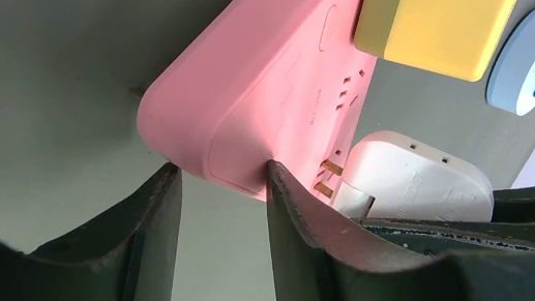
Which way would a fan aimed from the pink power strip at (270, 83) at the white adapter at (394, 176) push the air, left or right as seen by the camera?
right
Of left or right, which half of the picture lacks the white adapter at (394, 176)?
left
